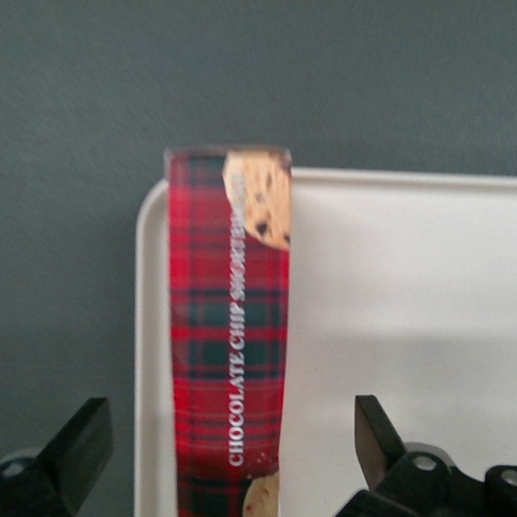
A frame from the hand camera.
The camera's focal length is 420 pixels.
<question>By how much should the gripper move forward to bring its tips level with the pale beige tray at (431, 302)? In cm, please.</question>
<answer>5 centimetres</answer>
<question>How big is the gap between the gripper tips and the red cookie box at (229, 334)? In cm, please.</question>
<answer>4 centimetres</answer>
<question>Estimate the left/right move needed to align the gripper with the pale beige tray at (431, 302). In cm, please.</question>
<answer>10 centimetres right</answer>
